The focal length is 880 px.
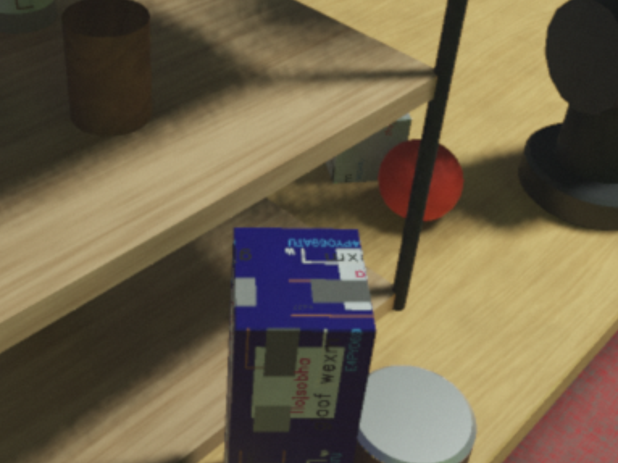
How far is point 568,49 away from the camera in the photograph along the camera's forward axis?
0.75m

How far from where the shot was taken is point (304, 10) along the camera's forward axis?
62.9cm

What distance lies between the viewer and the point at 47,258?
41.7 cm

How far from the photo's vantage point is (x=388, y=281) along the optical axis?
0.71 metres

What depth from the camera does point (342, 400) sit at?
0.45m

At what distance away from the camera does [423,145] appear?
61.1 cm

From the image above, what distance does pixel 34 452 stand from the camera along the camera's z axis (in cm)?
57.1

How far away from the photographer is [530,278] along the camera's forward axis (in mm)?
759

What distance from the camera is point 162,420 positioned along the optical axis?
0.60 m
